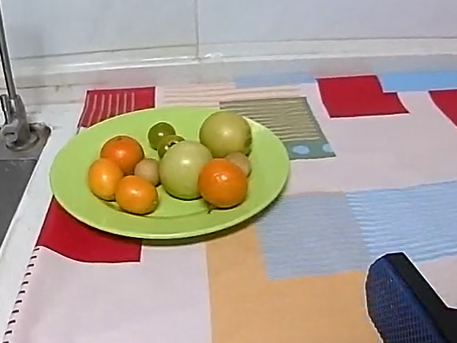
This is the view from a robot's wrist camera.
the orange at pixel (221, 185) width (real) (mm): 38
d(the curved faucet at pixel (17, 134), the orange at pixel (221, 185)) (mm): 260
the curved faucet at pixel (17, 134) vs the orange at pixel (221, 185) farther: curved faucet
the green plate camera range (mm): 375
